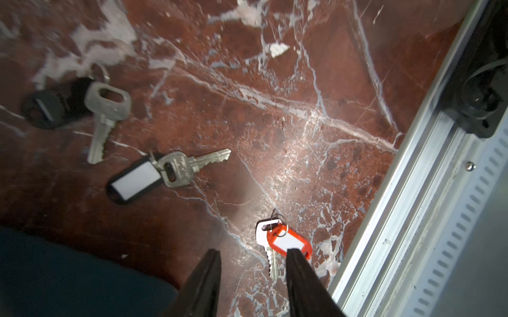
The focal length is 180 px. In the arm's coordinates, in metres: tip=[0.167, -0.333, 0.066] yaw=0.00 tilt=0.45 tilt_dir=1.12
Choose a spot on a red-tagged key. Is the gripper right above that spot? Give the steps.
Red-tagged key: pixel (286, 241)
Spot straight below the gripper: (239, 216)
Gap right in the picture ≈ 0.041 m
Gap up in the picture ≈ -0.022 m
Picture right, in the arm's axes = (cos(yaw), sin(yaw)) = (cos(0.00), sin(0.00)) = (1.000, 0.000)
Picture up, in the arm's axes = (-sin(yaw), cos(yaw)) = (0.000, 1.000)
Move = gap right × picture right + gap up × picture up = 0.041 × (1.000, 0.000) + (-0.022) × (0.000, 1.000) = (0.041, -0.022) m
New position = tip + move = (0.167, -0.333) + (0.041, -0.022) = (0.208, -0.355) m
Distance to move = √(0.041² + (-0.022)²) = 0.047 m
Lined up (within 0.02 m)? 0.047 ≥ 0.02, so no
